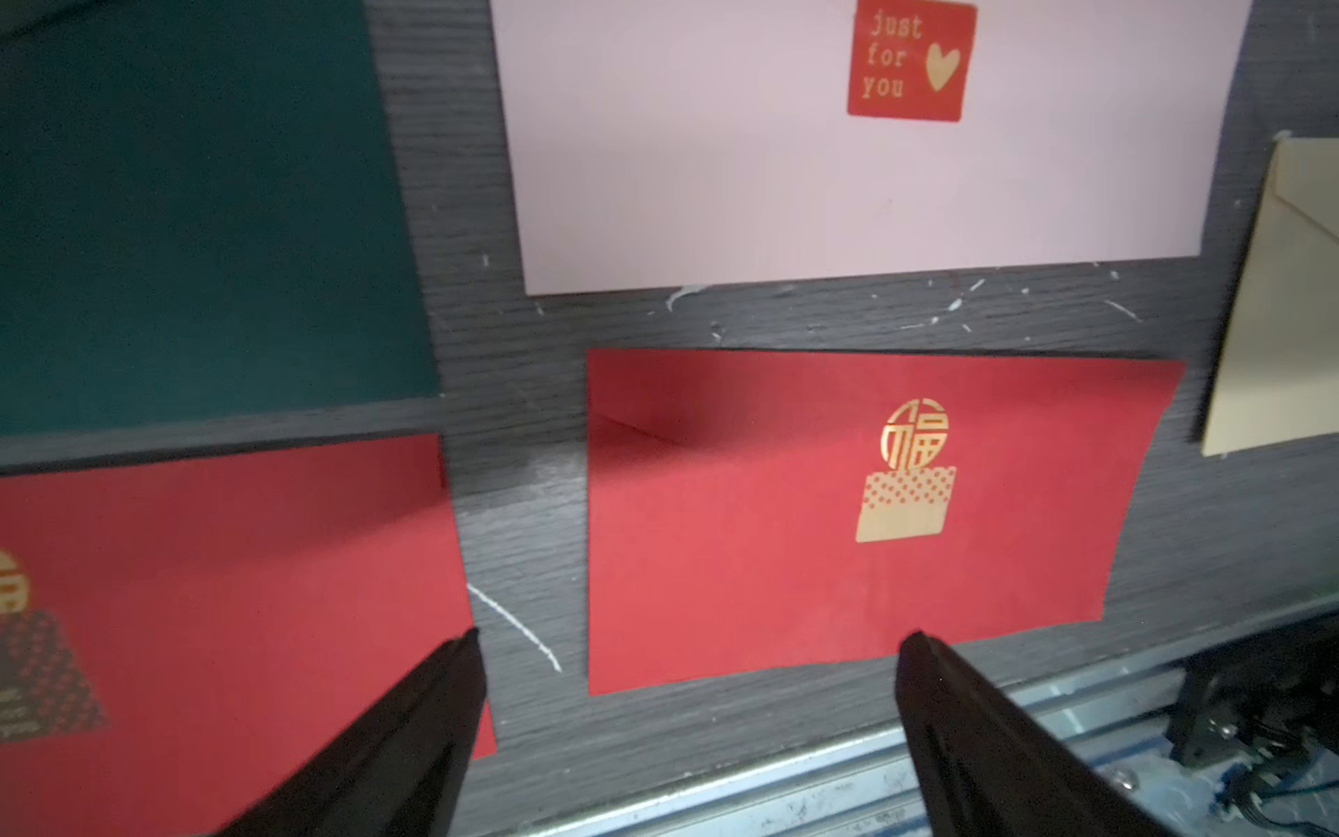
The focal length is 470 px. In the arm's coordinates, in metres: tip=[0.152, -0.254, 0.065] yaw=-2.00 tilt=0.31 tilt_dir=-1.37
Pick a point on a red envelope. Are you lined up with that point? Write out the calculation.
Red envelope: pixel (830, 503)
Spot straight below the gripper: (636, 527)
Gap right in the image: about 0.067 m
Gap up in the image: about -0.001 m
Image right, in the arm's axes = (cos(yaw), sin(yaw)) = (cos(-2.00), sin(-2.00)) = (-0.416, -0.909)
Image up, in the arm's axes = (-sin(yaw), cos(yaw)) = (0.909, -0.416)
Move = gap right * image right + gap up * image up = 0.067 * (-0.416, -0.909) + (-0.001) * (0.909, -0.416) = (-0.029, -0.060) m
New position = tip + move = (0.152, -0.254) + (-0.029, -0.060) = (0.123, -0.314) m
Length of the move = sqrt((-0.029)^2 + (-0.060)^2) = 0.067 m
Lined up (within 0.02 m)? 0.067 >= 0.02, so no
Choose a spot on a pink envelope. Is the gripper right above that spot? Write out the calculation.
Pink envelope: pixel (699, 167)
Spot straight below the gripper: (636, 527)
Gap right in the image: about 0.019 m
Gap up in the image: about 0.096 m
Image right, in the arm's axes = (cos(yaw), sin(yaw)) = (cos(-2.00), sin(-2.00)) = (-0.416, -0.909)
Image up, in the arm's axes = (-sin(yaw), cos(yaw)) = (0.909, -0.416)
Move = gap right * image right + gap up * image up = 0.019 * (-0.416, -0.909) + 0.096 * (0.909, -0.416) = (0.079, -0.057) m
New position = tip + move = (0.152, -0.254) + (0.079, -0.057) = (0.231, -0.311) m
Length of the move = sqrt(0.079^2 + (-0.057)^2) = 0.097 m
Lined up (within 0.02 m)? 0.097 >= 0.02, so no
